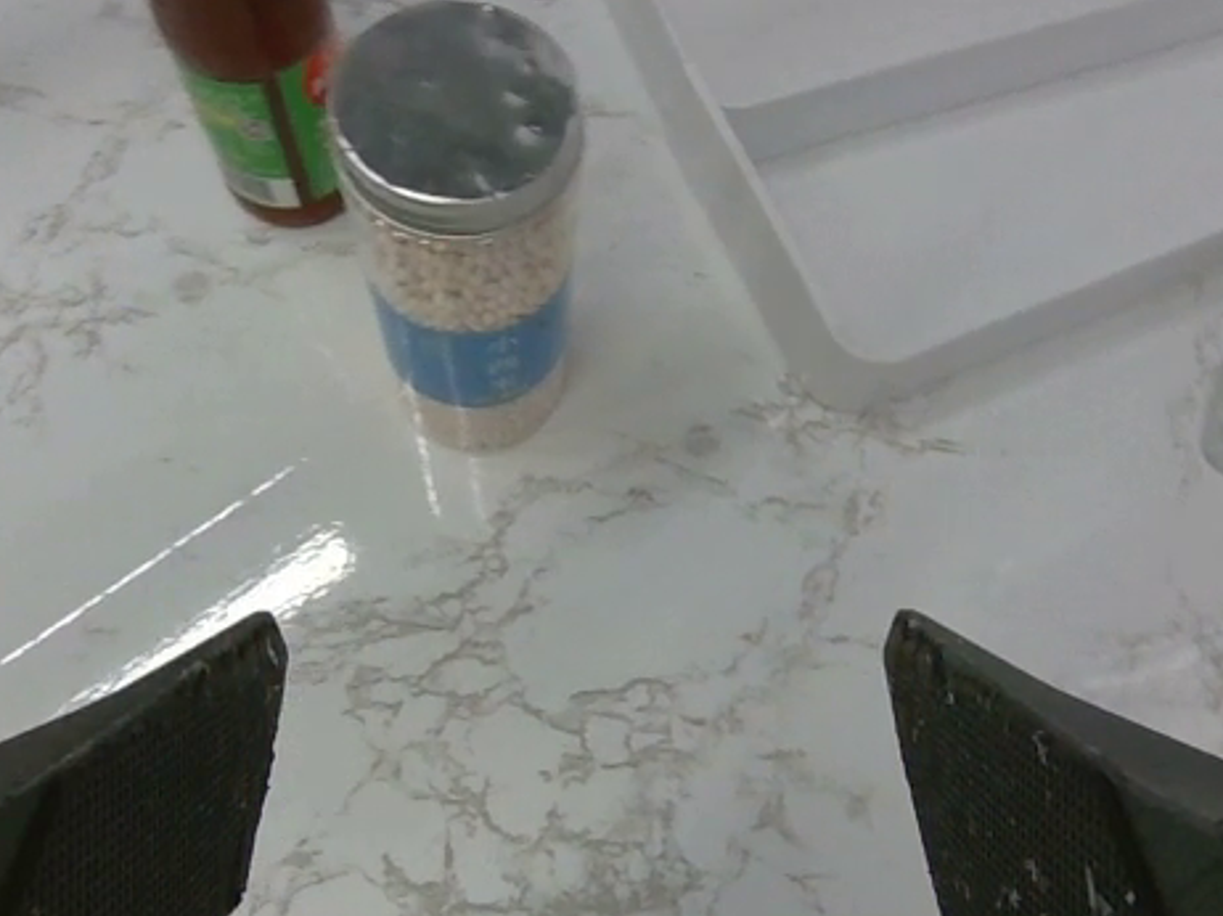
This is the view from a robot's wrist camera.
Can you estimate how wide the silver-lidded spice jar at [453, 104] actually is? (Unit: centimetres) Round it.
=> ~5 cm
